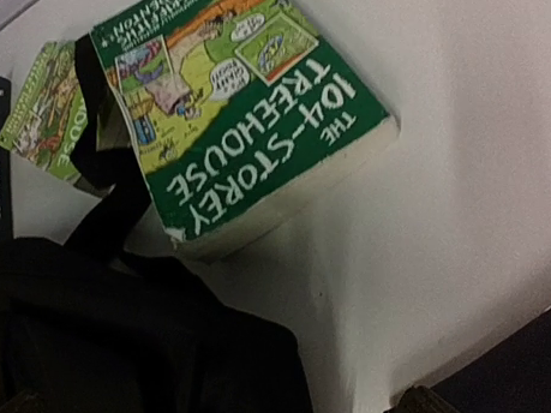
How far is it from the bag at pixel (117, 375) over to the point at (461, 27)? Answer in a sentence.
Measured in 3D, the distance from the bag at pixel (117, 375) to the point at (461, 27) is 26.0 cm.
Is the Treehouse book at pixel (237, 99) less than 12 cm from the camera?
Nope.
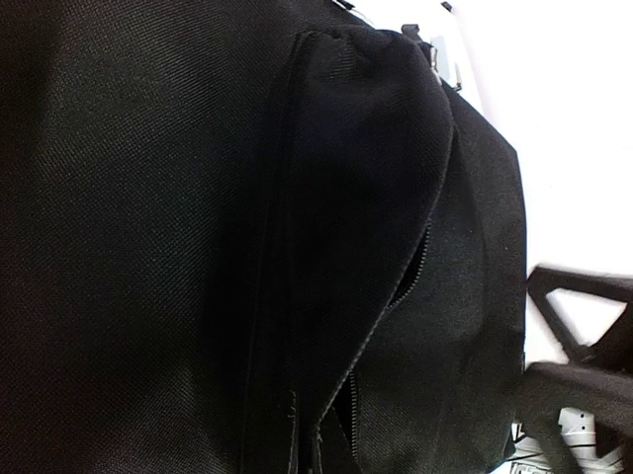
How far is it from the point at (569, 108) over to the point at (585, 158)? Answer in a sentence.
Measured in 3D, the distance from the point at (569, 108) to the point at (585, 158) is 10.0 cm.
Is the point at (184, 444) less than 20 cm from the camera?
Yep.
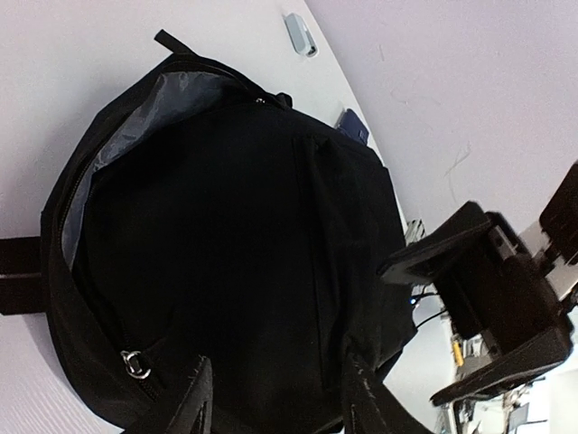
How far is it from the point at (200, 309) over to the blue pouch at pixel (354, 125)? Answer in a sentence.
Measured in 3D, the distance from the point at (200, 309) to the blue pouch at pixel (354, 125) is 54.2 cm.
Is the blue pouch at pixel (354, 125) less than 120 cm from the camera?
Yep.
